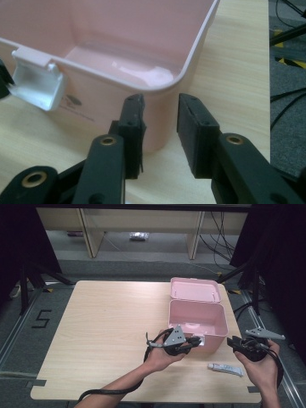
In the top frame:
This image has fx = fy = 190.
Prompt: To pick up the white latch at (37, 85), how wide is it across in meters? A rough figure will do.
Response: 0.05 m

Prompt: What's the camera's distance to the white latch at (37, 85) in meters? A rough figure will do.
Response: 0.16 m

